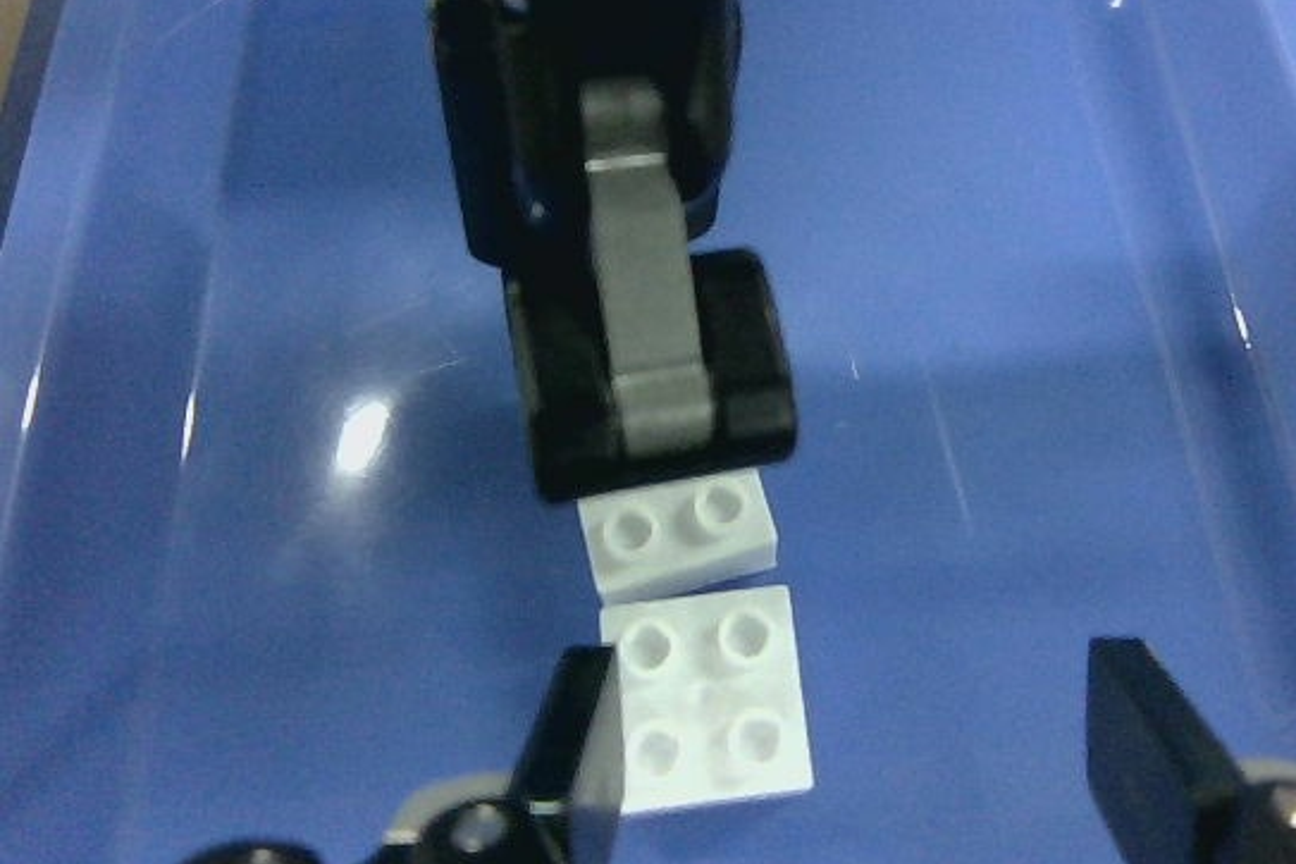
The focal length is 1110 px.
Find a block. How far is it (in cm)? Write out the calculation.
Location: (712, 712)
Opposite edges: (692, 598), (718, 802)
Size in pixels = sqrt((718 - 692)^2 + (802 - 598)^2) = 206 px
Real size: about 3.2 cm
Distance from the camera = focal length * real size / size in pixels = 1110 * 3.2 / 206 = 17.2 cm
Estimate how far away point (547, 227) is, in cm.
11.0
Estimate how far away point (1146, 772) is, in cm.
12.8
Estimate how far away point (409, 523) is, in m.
0.212
